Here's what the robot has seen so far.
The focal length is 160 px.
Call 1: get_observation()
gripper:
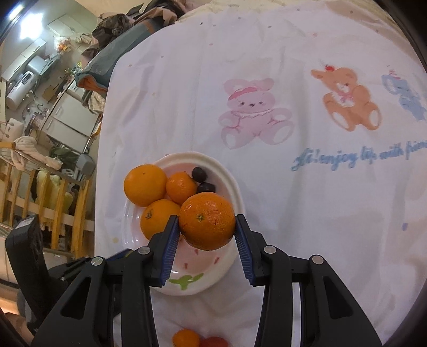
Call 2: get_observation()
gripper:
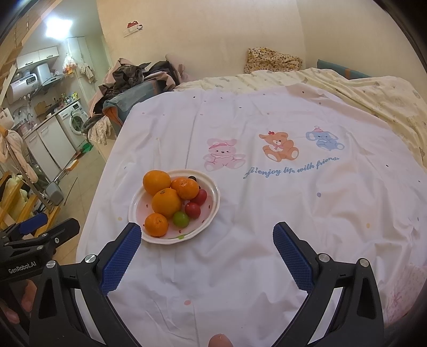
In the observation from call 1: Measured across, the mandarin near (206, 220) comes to 4 cm.
